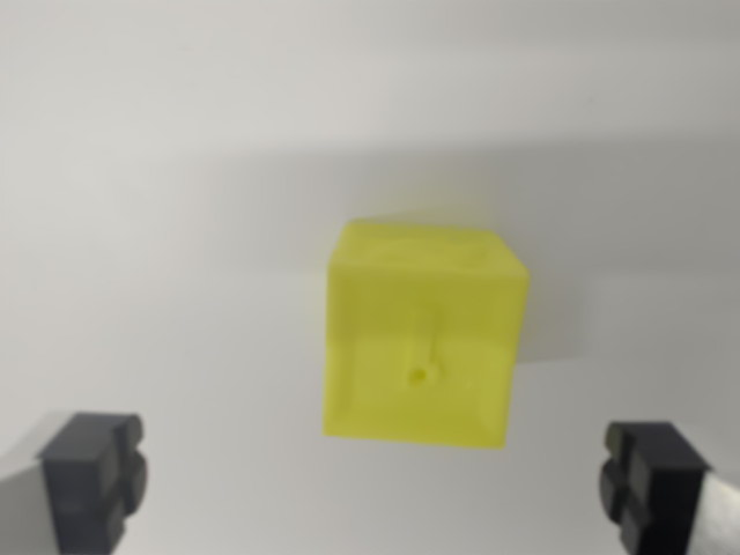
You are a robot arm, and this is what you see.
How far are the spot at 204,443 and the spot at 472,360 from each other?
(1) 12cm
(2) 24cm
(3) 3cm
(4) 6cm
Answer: (1)
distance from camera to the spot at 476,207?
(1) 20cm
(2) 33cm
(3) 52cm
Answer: (1)
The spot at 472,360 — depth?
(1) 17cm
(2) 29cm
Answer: (1)
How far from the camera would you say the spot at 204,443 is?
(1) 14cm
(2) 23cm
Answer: (2)
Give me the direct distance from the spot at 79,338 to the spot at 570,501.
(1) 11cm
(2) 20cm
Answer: (2)
